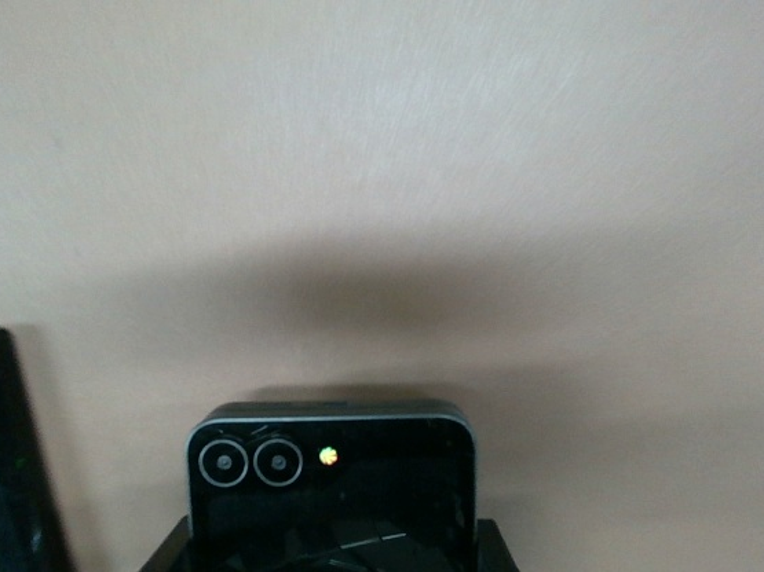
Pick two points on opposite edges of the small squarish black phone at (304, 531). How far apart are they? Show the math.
Physical span ≈ 7.2 cm
Endpoints: (192, 532), (474, 530)
Apparent span = √((474 - 192)² + (532 - 530)²) = 282 px
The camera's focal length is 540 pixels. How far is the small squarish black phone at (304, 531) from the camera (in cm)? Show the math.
Depth = focal length × physical span / apparent span = 540 × 7.2 / 282 = 13.8 cm
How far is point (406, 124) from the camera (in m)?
0.147
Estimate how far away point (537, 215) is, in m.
0.151
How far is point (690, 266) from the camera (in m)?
0.153
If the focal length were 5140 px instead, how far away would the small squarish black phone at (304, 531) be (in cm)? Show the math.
Depth = focal length × physical span / apparent span = 5140 × 7.2 / 282 = 131.2 cm
